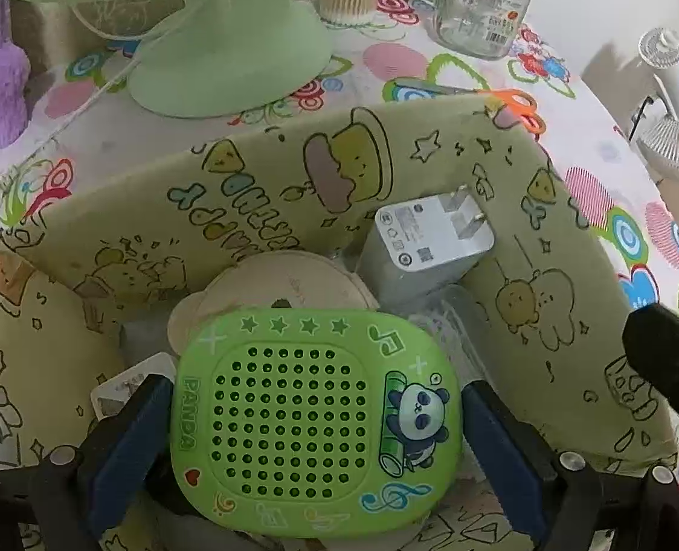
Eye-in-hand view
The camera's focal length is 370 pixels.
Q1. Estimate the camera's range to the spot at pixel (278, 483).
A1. Somewhere near 95 millimeters.

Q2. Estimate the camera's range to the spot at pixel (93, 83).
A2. Somewhere near 247 millimeters.

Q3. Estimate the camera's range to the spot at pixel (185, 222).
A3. Somewhere near 114 millimeters.

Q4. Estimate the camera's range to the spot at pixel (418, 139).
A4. Somewhere near 124 millimeters.

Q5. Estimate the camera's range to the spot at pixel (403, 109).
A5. Somewhere near 113 millimeters.

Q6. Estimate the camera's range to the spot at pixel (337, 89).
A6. Somewhere near 249 millimeters.

